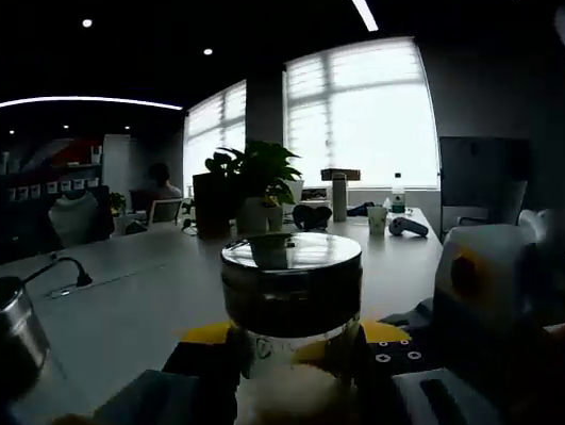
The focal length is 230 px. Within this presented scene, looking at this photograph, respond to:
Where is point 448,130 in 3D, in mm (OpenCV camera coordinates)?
(1572, -822, 1616)

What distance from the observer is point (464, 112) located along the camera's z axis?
4.869 ft

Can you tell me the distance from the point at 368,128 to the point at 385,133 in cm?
19.4

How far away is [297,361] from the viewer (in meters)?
0.068

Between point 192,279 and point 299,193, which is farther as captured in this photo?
point 299,193

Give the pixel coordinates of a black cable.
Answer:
[83, 279]

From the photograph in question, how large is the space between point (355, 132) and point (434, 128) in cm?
85.7

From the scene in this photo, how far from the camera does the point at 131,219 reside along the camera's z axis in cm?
224.0

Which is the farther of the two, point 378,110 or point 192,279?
point 378,110

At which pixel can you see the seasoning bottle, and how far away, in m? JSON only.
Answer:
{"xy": [291, 290], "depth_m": 0.066}

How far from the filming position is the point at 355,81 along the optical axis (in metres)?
2.139

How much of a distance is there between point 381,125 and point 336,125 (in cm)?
50.7

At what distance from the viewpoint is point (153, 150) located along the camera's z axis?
4.555 metres

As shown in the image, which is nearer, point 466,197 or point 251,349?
point 251,349

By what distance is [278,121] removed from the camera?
8.651 feet

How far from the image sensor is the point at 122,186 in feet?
12.803

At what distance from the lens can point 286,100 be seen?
2614 mm

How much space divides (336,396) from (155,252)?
2.028 ft

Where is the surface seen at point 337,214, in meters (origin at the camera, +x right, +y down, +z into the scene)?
(0.253, 0.009, 1.006)
